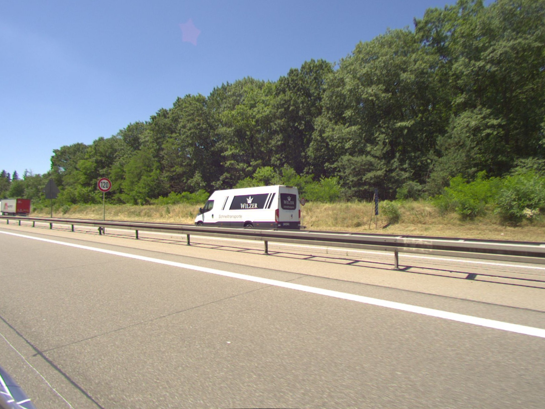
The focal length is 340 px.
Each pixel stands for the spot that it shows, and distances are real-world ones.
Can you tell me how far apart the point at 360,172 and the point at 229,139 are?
1288 inches

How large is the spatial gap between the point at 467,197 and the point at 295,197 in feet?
54.8

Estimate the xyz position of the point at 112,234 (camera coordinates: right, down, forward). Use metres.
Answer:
(-9.35, 1.69, 19.63)

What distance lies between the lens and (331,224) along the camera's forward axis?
15.5 m

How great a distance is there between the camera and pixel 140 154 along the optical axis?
235ft

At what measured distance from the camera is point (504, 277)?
6.85 metres

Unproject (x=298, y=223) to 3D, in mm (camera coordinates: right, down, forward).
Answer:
(1178, 822, 15631)

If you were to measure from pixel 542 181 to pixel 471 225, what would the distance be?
253 inches

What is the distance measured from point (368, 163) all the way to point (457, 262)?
99.8ft

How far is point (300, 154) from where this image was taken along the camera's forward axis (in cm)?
5252

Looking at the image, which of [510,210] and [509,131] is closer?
[510,210]

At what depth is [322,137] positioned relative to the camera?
45591 mm

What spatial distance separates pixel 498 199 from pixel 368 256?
2019cm

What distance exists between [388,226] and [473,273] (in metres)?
21.6

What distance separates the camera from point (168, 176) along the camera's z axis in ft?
221

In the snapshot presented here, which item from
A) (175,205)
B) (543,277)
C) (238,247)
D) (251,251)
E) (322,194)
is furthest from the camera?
(175,205)

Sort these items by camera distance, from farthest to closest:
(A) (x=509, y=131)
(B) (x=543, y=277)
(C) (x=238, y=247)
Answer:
1. (A) (x=509, y=131)
2. (C) (x=238, y=247)
3. (B) (x=543, y=277)

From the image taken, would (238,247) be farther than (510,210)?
No

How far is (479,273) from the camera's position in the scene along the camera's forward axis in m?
7.34

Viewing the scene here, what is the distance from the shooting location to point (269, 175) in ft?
142

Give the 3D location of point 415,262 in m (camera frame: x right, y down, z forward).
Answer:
(3.71, 1.45, 8.90)

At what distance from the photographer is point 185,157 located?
69.9 meters
